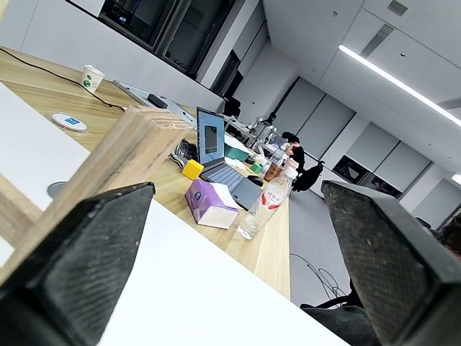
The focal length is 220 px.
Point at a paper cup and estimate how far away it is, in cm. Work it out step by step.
Position in the image: (91, 77)
Edges: (84, 86), (96, 68)
Size in the image = √((96 − 84)² + (86 − 68)²) = 22 px
Real size ≈ 8.9 cm
Distance from the camera = focal length × real size / size in the image = 220 × 8.9 / 22 = 89.0 cm
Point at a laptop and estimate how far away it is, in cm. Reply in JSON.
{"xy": [212, 151], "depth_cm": 98.7}
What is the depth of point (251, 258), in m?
0.561
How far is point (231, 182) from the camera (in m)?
0.970
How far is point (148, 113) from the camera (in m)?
0.108
